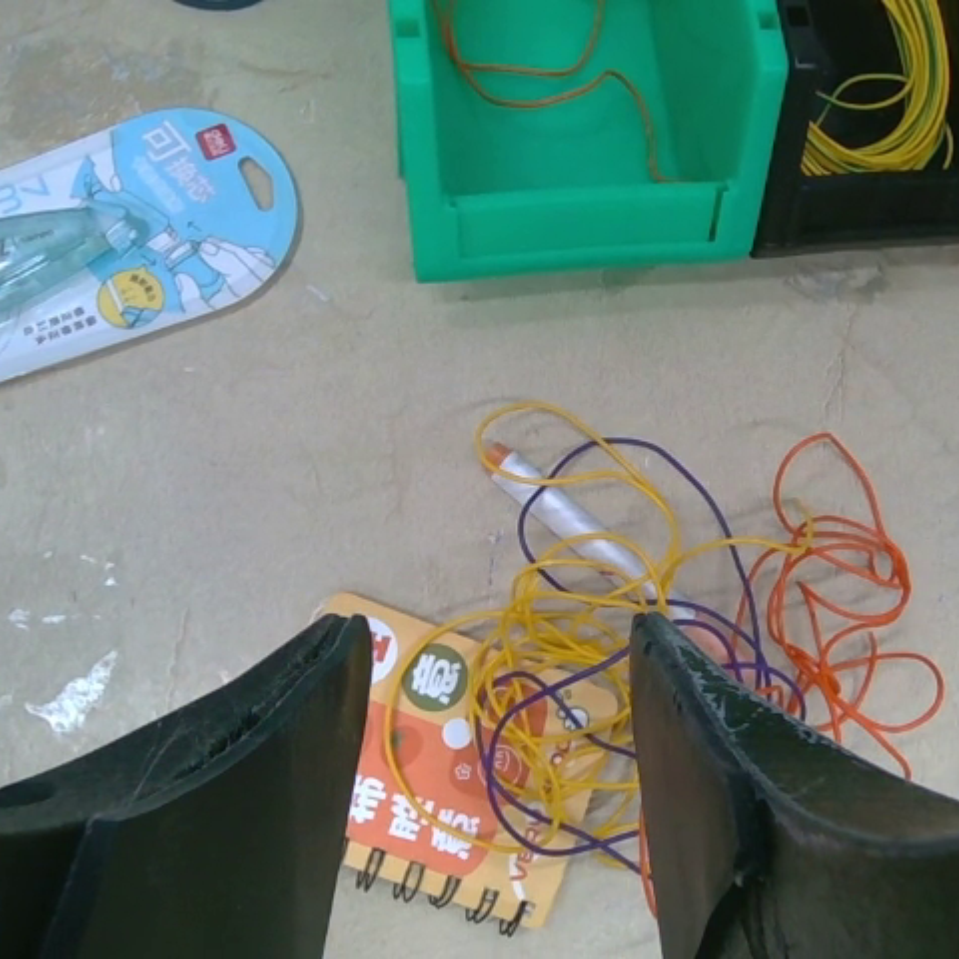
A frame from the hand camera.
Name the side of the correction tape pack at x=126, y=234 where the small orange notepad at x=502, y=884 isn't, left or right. left
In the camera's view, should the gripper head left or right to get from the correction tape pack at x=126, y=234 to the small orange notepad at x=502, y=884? right
